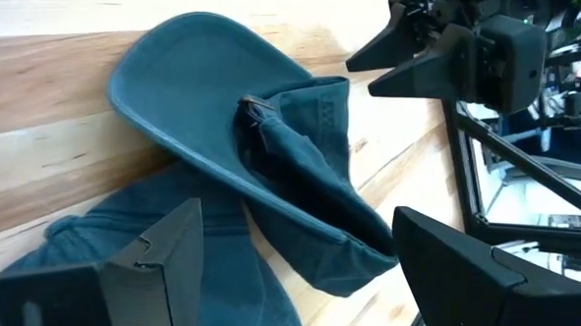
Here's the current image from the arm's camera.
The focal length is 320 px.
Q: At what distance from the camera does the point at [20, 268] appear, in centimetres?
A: roughly 15 cm
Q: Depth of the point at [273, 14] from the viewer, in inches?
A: roughly 11 in
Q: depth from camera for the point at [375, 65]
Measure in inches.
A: roughly 13 in
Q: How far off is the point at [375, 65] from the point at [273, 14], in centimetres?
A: roughly 11 cm
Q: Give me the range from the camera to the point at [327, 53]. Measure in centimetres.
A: roughly 34 cm
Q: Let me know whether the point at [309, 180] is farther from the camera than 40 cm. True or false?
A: false
